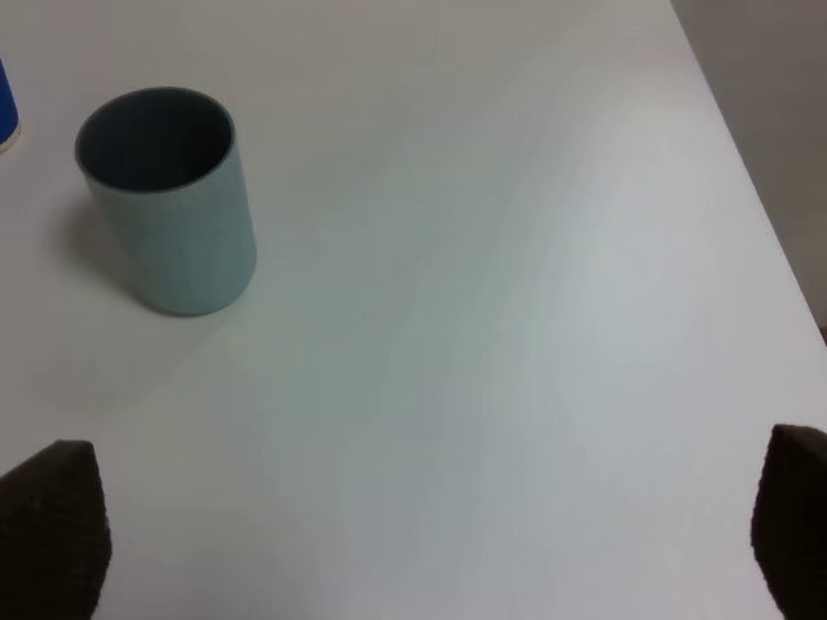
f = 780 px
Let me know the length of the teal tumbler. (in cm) Around 11.0 cm
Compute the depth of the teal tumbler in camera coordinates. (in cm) Around 31.1 cm
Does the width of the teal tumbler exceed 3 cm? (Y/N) Y
